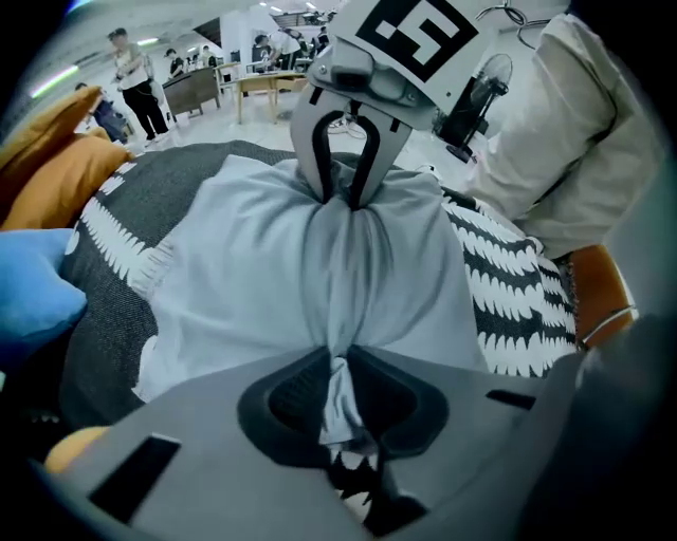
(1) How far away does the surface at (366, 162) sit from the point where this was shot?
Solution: 0.14 m.
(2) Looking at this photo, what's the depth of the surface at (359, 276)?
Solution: 0.12 m.
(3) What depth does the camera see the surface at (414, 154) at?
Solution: 1.24 m.
